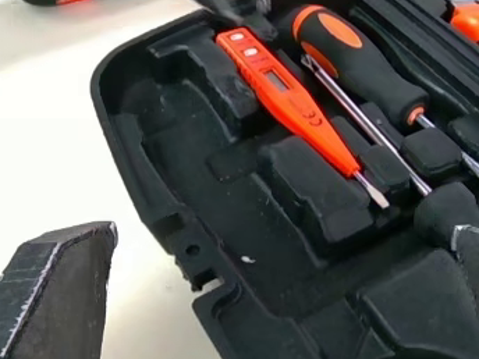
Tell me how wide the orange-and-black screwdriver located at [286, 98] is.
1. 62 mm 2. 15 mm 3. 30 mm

2. 15 mm

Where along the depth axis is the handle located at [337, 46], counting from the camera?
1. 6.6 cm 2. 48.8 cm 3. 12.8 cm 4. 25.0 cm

4. 25.0 cm

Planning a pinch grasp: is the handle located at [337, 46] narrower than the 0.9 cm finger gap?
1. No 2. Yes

1. No

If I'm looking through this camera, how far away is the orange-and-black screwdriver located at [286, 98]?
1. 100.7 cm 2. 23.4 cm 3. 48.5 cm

2. 23.4 cm

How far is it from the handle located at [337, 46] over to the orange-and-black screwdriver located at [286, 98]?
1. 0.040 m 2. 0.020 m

1. 0.040 m

